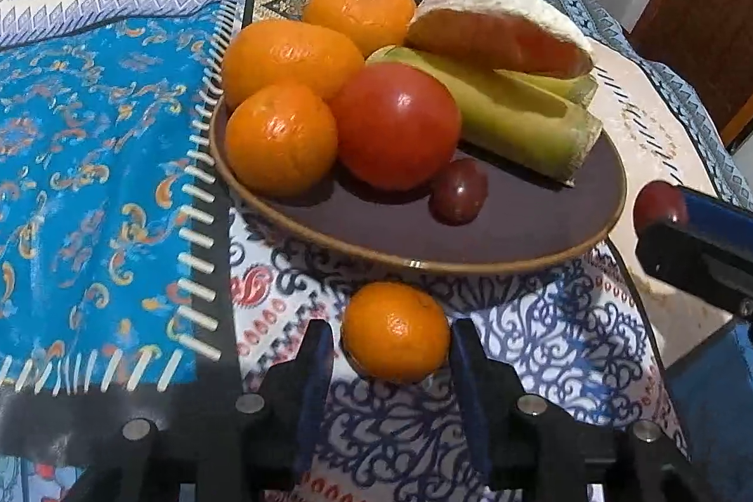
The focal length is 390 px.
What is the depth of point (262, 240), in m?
0.135
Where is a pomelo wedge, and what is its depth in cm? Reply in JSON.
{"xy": [500, 28], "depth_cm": 13.0}
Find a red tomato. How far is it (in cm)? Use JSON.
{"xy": [396, 125], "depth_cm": 12.4}
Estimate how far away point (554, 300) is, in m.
0.148
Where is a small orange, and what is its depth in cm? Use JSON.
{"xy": [396, 331], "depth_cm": 10.5}
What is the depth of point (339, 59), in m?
0.142
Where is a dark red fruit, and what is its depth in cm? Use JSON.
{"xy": [658, 205], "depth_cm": 10.2}
